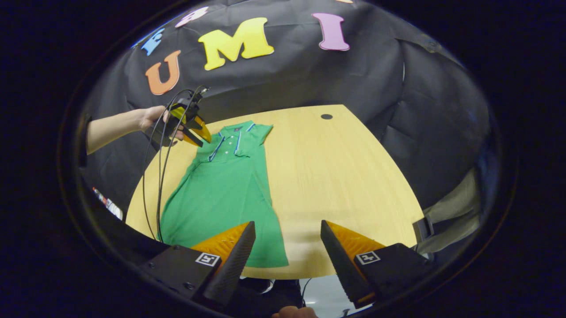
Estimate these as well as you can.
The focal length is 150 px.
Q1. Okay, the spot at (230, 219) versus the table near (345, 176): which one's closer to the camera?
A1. spot at (230, 219)

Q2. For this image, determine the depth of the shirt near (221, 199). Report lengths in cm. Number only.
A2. 33.4

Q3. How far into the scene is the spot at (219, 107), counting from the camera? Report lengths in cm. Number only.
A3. 65.9

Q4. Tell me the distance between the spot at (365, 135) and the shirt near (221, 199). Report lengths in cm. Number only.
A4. 53.3

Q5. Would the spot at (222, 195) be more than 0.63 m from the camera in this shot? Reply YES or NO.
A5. NO

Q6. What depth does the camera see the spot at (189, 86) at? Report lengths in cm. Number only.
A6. 52.3

